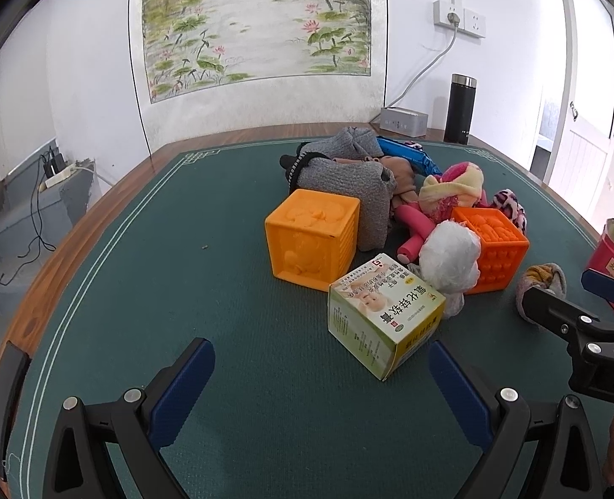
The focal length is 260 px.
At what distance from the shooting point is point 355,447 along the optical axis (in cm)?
10.5

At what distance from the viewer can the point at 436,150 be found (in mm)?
483

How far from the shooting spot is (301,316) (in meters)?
0.176

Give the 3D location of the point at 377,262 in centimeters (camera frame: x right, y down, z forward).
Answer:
(4.2, 0.8, 15.1)

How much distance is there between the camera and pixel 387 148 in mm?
284

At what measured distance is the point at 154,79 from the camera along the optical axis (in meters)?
0.546

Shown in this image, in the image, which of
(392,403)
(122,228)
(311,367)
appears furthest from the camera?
(122,228)

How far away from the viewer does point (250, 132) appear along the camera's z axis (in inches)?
24.99

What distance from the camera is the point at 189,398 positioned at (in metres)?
0.081

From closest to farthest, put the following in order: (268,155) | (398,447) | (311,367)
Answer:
(398,447)
(311,367)
(268,155)

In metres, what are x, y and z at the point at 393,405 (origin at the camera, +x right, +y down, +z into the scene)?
(0.048, 0.088, 0.122)

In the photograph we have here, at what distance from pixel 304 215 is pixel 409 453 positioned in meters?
0.165

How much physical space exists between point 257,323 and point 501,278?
198 millimetres

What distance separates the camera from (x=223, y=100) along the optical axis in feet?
2.059

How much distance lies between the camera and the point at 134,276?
21.7cm

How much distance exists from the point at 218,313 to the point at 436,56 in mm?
848

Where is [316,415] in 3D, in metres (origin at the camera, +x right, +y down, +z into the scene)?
(0.004, 0.091, 0.122)

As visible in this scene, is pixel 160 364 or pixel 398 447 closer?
pixel 398 447

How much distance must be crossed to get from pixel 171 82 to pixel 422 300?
0.823m

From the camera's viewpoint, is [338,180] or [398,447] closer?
[398,447]

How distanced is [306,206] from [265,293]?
7.2cm

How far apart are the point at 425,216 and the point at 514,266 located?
0.294 ft

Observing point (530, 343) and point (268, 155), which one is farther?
point (268, 155)
